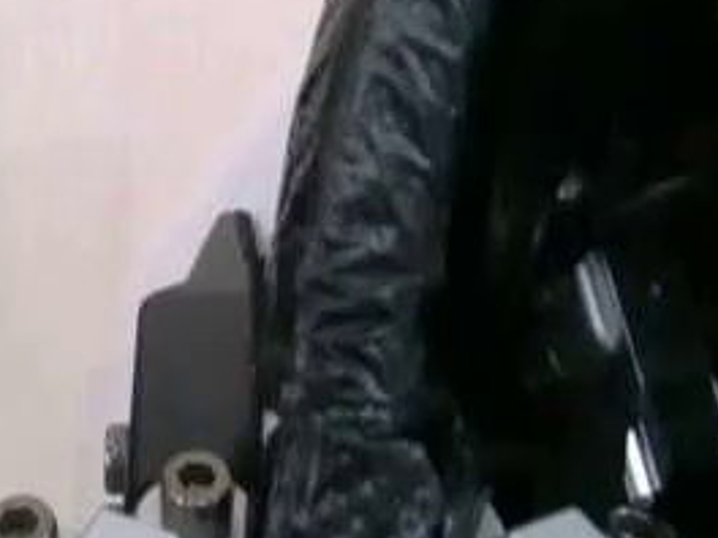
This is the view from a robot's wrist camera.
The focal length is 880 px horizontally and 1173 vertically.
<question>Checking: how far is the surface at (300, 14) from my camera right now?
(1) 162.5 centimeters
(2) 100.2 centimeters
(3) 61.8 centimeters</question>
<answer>(3) 61.8 centimeters</answer>
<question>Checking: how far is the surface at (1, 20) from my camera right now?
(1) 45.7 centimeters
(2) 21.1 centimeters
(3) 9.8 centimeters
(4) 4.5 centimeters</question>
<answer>(1) 45.7 centimeters</answer>
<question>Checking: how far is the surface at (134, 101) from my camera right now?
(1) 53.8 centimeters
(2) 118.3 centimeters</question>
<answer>(1) 53.8 centimeters</answer>
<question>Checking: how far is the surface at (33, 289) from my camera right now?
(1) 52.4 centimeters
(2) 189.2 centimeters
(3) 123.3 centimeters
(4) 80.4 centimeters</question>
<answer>(1) 52.4 centimeters</answer>
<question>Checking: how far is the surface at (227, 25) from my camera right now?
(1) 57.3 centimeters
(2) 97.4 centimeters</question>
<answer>(1) 57.3 centimeters</answer>
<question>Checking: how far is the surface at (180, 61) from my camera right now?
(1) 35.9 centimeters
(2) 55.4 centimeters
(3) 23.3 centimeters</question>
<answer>(2) 55.4 centimeters</answer>
